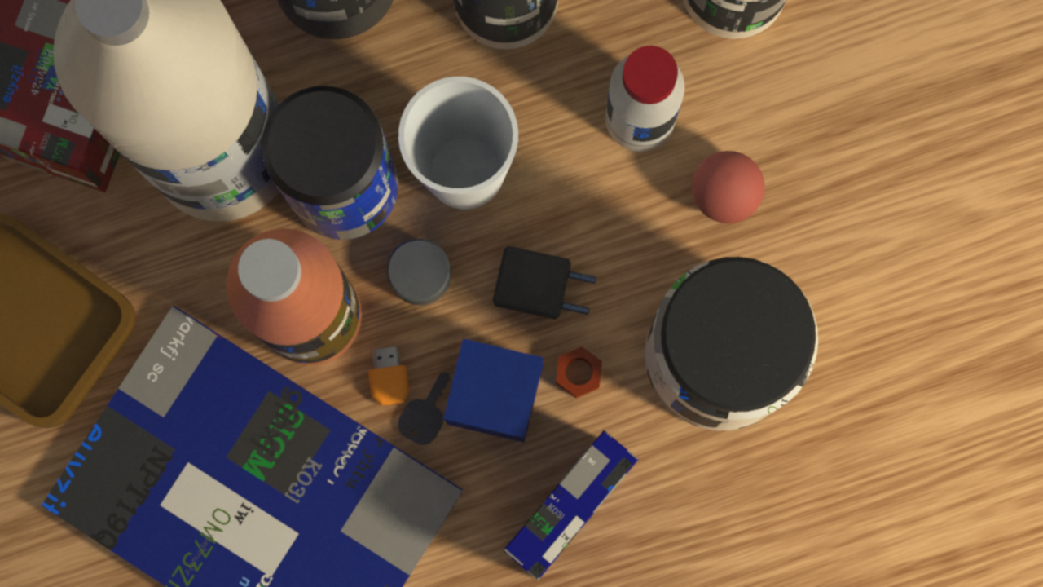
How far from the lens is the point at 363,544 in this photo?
1.137 metres

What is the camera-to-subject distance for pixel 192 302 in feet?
3.835

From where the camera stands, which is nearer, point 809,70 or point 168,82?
point 168,82

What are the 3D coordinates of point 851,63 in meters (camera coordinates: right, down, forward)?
(0.200, -0.139, 1.185)

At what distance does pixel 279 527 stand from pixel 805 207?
364 millimetres

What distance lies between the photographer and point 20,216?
1.177m

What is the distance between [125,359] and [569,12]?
0.339 metres

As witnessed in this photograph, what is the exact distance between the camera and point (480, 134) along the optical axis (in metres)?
1.164

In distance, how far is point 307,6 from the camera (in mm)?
1124

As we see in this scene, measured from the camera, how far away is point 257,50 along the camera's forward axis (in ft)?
3.903

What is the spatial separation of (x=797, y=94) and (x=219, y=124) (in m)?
0.379

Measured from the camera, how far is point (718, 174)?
1135 millimetres

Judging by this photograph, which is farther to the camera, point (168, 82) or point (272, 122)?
point (272, 122)

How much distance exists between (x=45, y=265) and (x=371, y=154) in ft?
0.789

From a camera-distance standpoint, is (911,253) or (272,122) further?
(911,253)

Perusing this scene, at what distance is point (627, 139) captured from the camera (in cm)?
115.6

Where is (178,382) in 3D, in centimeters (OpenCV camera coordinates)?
(-20.2, 5.2, 115.1)
